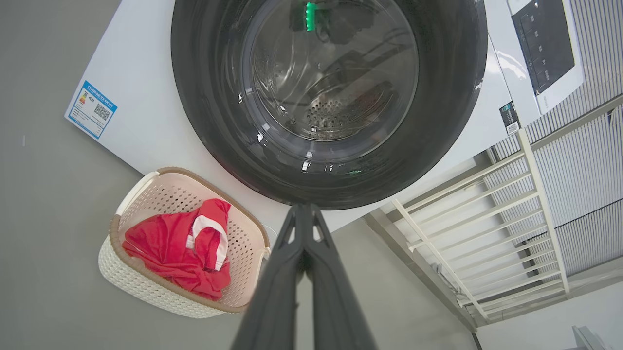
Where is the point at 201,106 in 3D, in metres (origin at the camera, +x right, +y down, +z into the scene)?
(-0.192, -0.139, 0.402)

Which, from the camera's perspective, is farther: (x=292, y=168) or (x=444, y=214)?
(x=444, y=214)

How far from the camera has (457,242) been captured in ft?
5.896

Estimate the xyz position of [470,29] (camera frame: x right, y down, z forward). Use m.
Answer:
(0.216, -0.216, 0.312)

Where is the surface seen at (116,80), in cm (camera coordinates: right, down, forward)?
(-35.5, -19.1, 40.7)

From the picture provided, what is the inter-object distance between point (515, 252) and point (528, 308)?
760 mm

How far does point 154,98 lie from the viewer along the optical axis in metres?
0.426

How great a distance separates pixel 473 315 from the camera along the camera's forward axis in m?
2.248

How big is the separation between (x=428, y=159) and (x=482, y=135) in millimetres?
109

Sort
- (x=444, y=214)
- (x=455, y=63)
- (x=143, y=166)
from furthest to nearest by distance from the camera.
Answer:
(x=444, y=214), (x=143, y=166), (x=455, y=63)

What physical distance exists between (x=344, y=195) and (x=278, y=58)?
0.288m

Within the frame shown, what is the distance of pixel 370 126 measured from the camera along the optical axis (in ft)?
1.539

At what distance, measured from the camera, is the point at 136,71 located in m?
0.399

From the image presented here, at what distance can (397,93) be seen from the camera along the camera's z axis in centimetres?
42.4

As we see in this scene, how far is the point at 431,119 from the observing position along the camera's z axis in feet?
1.344

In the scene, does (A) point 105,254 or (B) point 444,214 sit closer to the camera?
(A) point 105,254

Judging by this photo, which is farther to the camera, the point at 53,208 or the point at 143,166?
the point at 143,166

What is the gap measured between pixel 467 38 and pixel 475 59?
0.033m

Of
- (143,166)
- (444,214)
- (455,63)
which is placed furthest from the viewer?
(444,214)

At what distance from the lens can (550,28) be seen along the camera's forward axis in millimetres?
339

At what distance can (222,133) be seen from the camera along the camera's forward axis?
437 millimetres

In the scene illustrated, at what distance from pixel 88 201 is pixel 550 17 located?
816 millimetres

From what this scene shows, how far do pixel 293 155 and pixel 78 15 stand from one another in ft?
1.935
